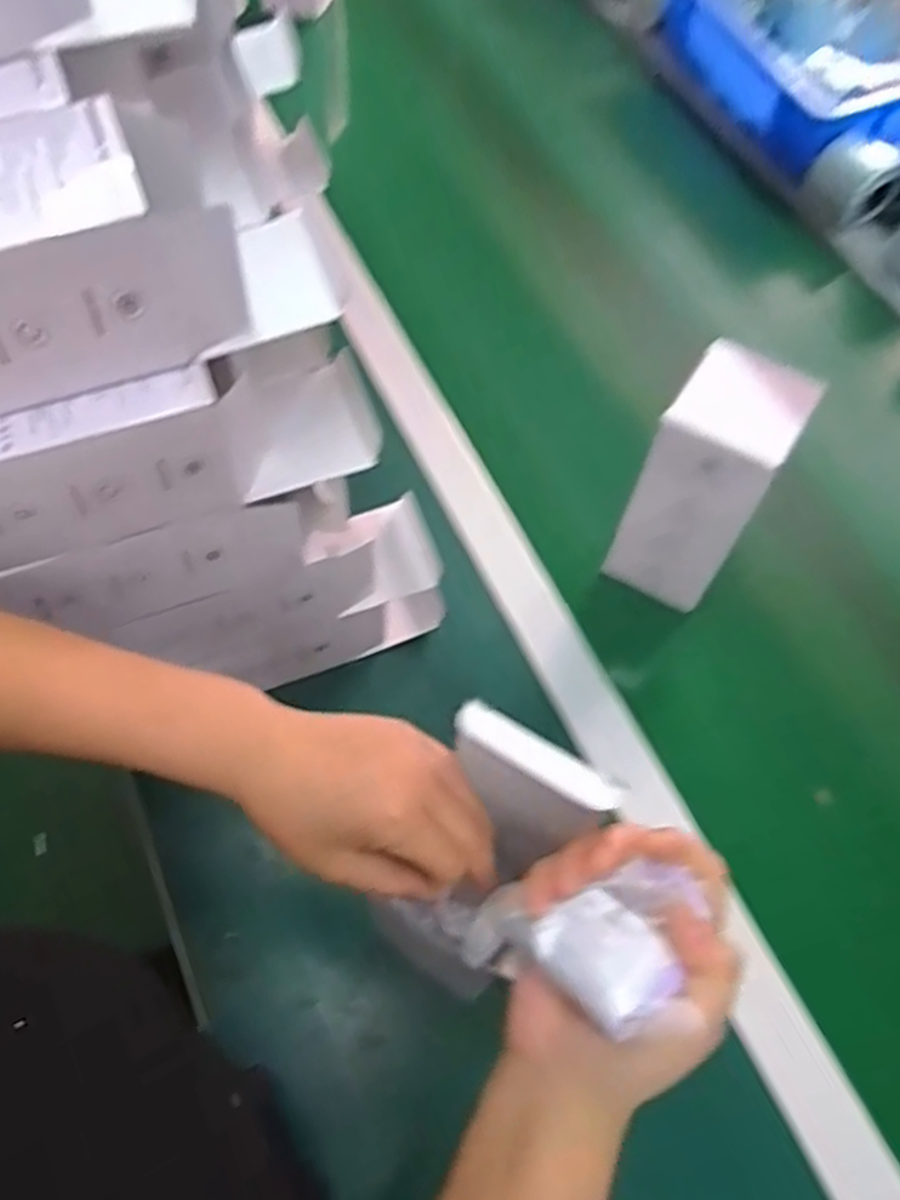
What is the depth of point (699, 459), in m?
0.522
